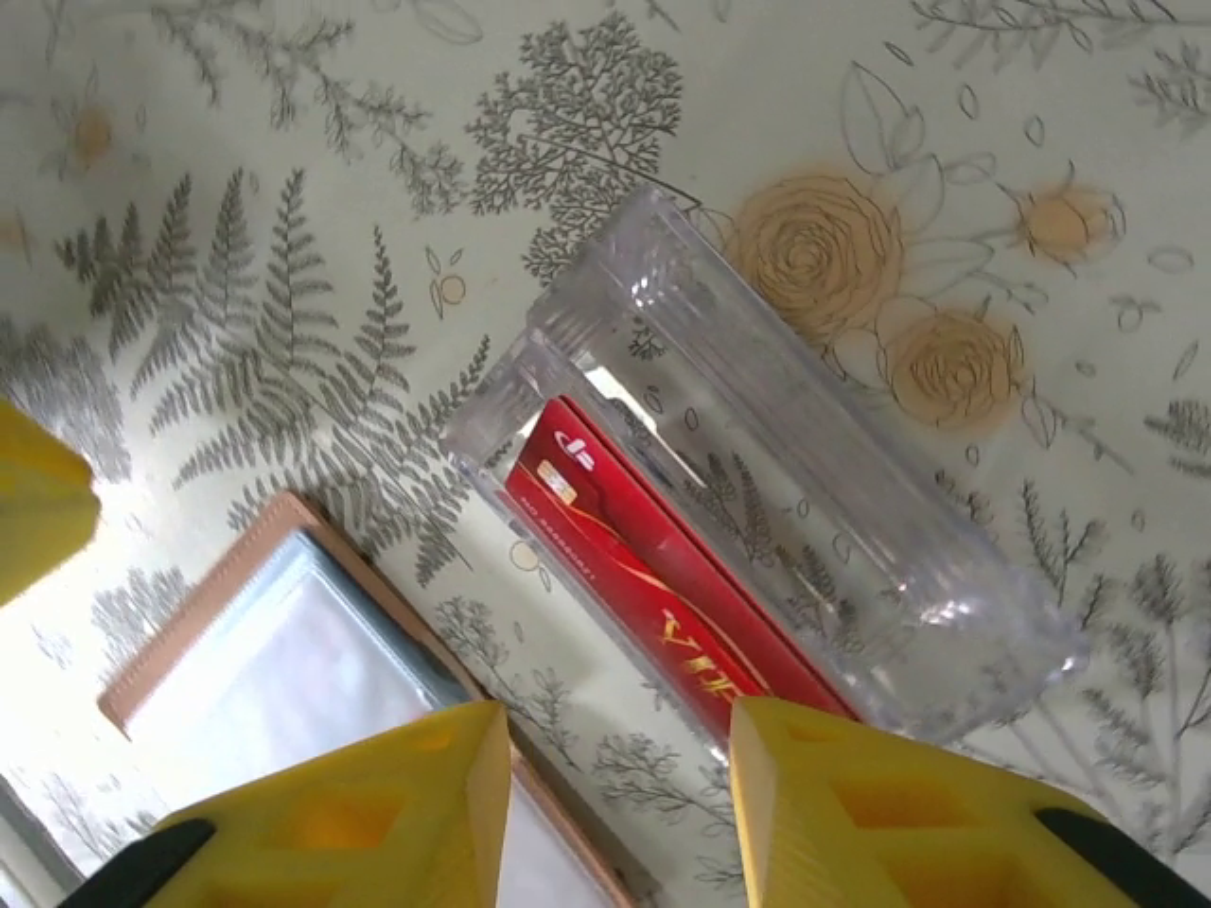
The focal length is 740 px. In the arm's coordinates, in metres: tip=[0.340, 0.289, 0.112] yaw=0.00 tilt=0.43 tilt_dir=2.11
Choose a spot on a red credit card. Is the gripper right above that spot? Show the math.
Red credit card: at (684, 610)
Going straight down, the gripper lands at: (683, 605)
Offset right in the image ~ -0.001 m
Offset up in the image ~ -0.002 m
Image right, in the arm's axes = (cos(yaw), sin(yaw)) = (cos(0.00), sin(0.00)) = (1.000, 0.000)
Image up, in the arm's axes = (-sin(yaw), cos(yaw)) = (0.000, 1.000)
Move = offset right * image right + offset up * image up = -0.001 * (1.000, 0.000) + (-0.002) * (0.000, 1.000) = (-0.001, -0.002) m
Target = tip + move = (0.340, 0.289) + (-0.001, -0.002) = (0.339, 0.287) m
Distance to move = sqrt((-0.001)**2 + (-0.002)**2) = 0.002 m
Lined up (within 0.02 m)? 0.002 < 0.02, so yes
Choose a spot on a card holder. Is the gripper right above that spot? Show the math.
Card holder: at (292, 600)
Going straight down, the gripper lands at: (683, 605)
Offset right in the image ~ -0.111 m
Offset up in the image ~ -0.011 m
Image right, in the arm's axes = (cos(yaw), sin(yaw)) = (cos(0.00), sin(0.00)) = (1.000, 0.000)
Image up, in the arm's axes = (-sin(yaw), cos(yaw)) = (0.000, 1.000)
Move = offset right * image right + offset up * image up = -0.111 * (1.000, 0.000) + (-0.011) * (0.000, 1.000) = (-0.111, -0.011) m
Target = tip + move = (0.340, 0.289) + (-0.111, -0.011) = (0.229, 0.278) m
Distance to move = sqrt((-0.111)**2 + (-0.011)**2) = 0.112 m
Lined up (within 0.02 m)? 0.112 >= 0.02, so no
